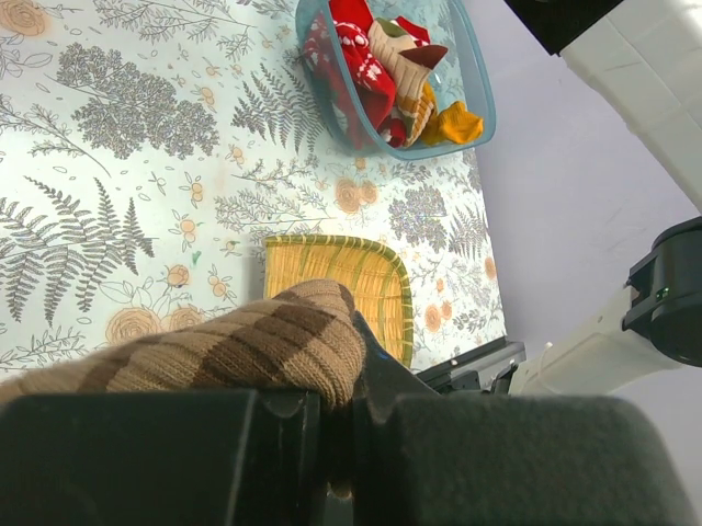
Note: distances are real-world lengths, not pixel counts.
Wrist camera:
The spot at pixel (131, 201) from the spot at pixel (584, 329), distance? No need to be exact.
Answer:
0.41 metres
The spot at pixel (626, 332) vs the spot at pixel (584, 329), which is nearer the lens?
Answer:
the spot at pixel (626, 332)
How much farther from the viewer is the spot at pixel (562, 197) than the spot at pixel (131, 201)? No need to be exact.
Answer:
0.40 metres
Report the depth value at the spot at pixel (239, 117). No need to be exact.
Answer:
0.42 metres
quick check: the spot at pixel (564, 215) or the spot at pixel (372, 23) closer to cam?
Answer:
the spot at pixel (372, 23)
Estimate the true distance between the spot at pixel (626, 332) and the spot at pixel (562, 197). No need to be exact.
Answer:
0.46 metres
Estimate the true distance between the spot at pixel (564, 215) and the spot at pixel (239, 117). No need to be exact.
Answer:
0.57 metres
